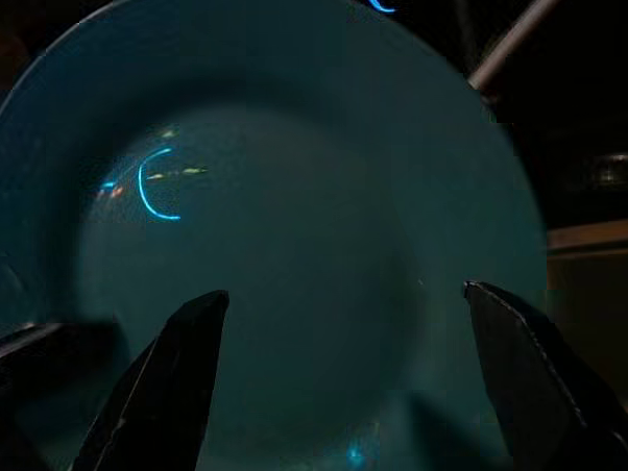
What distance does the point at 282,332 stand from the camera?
0.154 m

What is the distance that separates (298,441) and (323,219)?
0.082 m

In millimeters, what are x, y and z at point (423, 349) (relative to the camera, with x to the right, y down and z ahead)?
(38, 40, 148)

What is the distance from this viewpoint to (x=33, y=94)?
14.9cm

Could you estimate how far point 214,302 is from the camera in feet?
0.326

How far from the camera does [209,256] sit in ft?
0.514

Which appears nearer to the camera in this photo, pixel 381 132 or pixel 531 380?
pixel 531 380

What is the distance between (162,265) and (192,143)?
4.8cm

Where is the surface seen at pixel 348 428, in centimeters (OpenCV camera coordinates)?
(1.3, 7.0, 15.3)

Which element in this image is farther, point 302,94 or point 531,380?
point 302,94

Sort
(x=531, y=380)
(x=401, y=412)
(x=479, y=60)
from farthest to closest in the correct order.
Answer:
(x=479, y=60) → (x=401, y=412) → (x=531, y=380)

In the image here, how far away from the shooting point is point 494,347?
93 millimetres

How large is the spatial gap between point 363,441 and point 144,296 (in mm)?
96

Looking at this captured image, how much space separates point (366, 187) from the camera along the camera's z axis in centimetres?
15.4

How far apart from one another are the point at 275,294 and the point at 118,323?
61 mm

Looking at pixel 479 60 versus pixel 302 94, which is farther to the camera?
pixel 479 60

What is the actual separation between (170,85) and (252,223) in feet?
0.199

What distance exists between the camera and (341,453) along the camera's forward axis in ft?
0.493

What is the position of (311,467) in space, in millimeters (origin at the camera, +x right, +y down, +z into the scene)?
(-1, 83, 150)

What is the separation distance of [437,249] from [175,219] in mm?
96

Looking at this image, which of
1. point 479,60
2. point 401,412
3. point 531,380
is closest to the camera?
point 531,380

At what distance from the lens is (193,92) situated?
16.0cm

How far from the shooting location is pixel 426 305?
0.488ft
